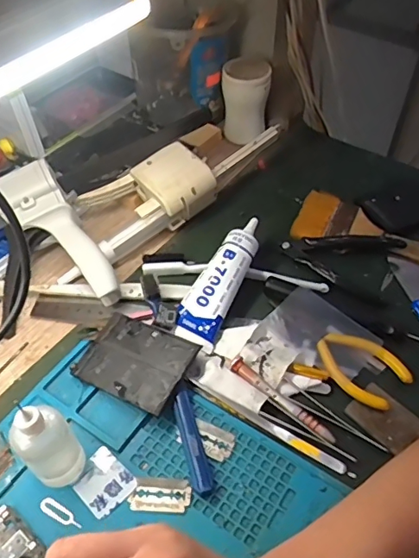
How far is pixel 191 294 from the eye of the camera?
0.416m

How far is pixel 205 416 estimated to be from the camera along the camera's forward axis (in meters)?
0.374

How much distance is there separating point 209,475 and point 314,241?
0.240m

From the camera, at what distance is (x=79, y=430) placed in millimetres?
367

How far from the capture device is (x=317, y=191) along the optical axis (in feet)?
1.691

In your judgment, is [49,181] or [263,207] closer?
[49,181]

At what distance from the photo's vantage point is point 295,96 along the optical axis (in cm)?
57.3

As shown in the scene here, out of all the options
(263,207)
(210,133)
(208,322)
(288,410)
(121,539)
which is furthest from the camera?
(210,133)

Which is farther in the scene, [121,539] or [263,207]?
[263,207]

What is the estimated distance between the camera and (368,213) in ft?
1.635

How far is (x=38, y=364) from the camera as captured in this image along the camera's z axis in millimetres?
410

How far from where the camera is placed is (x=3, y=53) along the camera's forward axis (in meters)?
0.264

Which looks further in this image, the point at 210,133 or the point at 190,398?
the point at 210,133

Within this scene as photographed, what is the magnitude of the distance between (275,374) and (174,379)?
0.079 m

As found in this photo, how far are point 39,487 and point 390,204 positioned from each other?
1.376ft

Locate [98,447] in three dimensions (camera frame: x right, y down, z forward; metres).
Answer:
(-0.082, 0.124, 0.362)

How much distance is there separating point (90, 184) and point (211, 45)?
0.197 m

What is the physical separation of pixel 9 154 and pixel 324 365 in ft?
1.348

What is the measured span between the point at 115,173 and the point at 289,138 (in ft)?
0.681

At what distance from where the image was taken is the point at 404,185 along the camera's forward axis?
0.533 m

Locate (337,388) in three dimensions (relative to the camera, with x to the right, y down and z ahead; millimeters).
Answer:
(99, 85, 380)

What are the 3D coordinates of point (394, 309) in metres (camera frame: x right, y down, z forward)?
(0.160, 0.026, 0.424)

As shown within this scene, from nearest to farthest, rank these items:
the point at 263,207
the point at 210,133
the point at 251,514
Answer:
1. the point at 251,514
2. the point at 263,207
3. the point at 210,133
